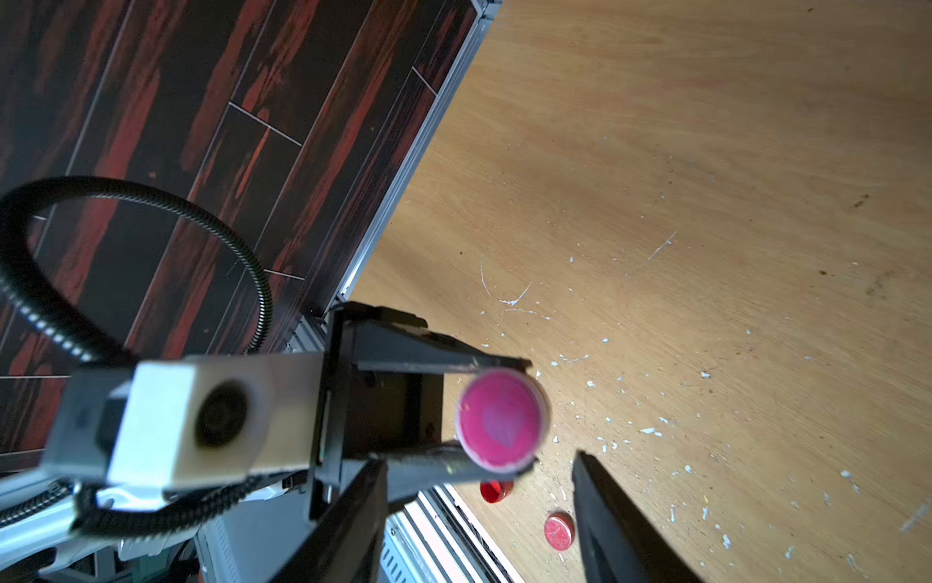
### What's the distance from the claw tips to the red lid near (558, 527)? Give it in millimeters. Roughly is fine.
369

